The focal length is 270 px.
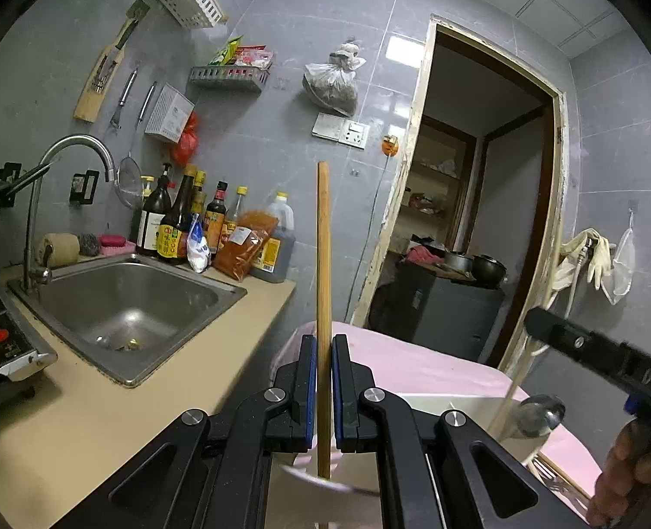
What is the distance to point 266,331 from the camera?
436 mm

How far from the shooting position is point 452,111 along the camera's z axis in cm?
177.5

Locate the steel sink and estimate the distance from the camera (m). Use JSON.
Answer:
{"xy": [124, 302], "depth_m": 0.516}

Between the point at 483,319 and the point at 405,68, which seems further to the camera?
the point at 483,319

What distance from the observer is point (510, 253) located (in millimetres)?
1252

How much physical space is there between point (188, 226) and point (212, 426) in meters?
0.65

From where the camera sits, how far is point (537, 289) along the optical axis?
2.699 ft

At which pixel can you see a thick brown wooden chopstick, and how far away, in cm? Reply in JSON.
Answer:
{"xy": [323, 285], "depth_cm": 13.3}

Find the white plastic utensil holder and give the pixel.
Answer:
(444, 405)

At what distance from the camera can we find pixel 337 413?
74 mm

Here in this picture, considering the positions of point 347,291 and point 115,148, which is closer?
point 115,148

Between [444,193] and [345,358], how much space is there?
230.6 cm

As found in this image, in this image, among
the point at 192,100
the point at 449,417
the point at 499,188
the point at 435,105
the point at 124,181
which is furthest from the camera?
the point at 435,105

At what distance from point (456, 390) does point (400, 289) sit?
119.9cm

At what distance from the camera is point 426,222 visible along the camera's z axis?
2.09 meters

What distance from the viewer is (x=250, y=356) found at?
1.129 feet

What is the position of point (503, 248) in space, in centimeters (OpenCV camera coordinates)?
(107.2, -10.4, 133.7)

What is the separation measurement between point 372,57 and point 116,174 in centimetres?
88.8

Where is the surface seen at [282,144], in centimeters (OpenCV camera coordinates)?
(-13.3, -37.8, 76.9)

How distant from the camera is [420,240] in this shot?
2027mm
